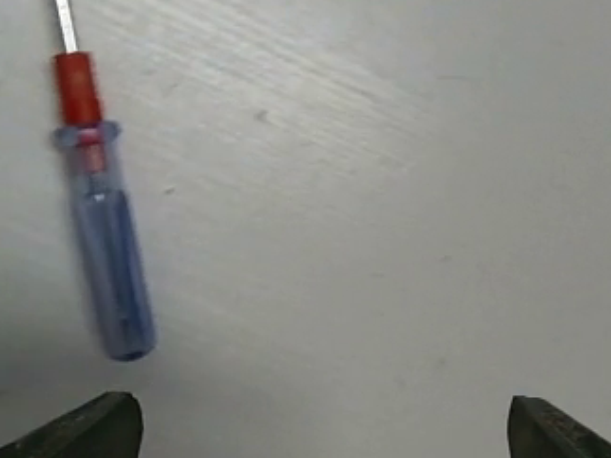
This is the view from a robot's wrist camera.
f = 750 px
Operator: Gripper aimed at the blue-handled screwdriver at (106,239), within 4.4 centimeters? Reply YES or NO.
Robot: NO
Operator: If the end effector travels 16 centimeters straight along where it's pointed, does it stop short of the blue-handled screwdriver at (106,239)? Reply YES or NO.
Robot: NO
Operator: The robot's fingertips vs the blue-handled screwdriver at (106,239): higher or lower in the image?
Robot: lower
